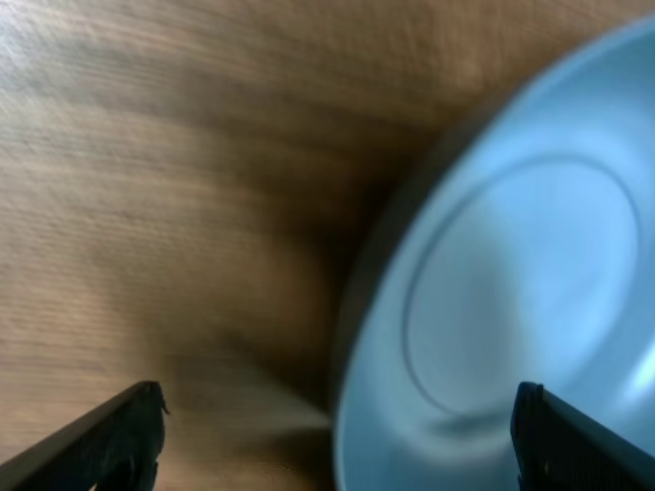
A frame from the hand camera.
The distance from the camera to the spot at pixel (57, 40) is 10.9 cm.
Along the camera's viewing axis, the spot at pixel (609, 240) is 17.0 cm out.
The depth of the spot at pixel (295, 265) is 14.6 cm.
